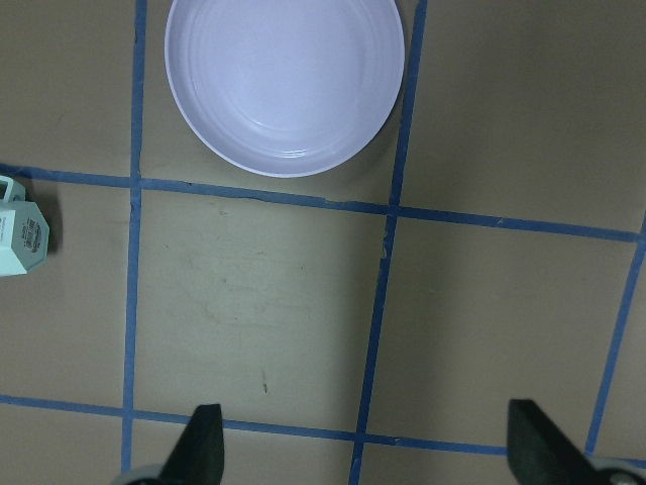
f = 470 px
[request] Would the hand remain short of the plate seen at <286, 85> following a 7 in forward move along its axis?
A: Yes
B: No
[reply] A
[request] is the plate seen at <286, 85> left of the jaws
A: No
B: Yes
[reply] B
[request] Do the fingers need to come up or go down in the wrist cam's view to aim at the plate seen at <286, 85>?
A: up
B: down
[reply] A
